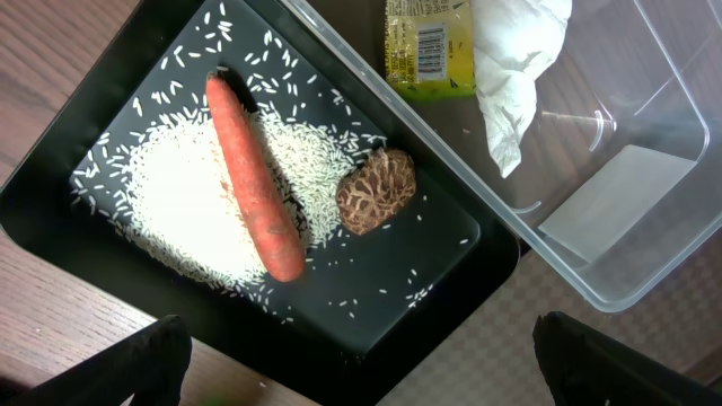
### To pick up the carrot at 272,230, how wide is it across? Reply in plain English.
24 millimeters

### How long is the carrot at 272,230 physically? Reply in plain English.
It comes to about 132 millimeters.

### Say which is more distant from the camera: the black tray at 340,356 or the carrot at 272,230. Reply in plain English.
Looks like the black tray.

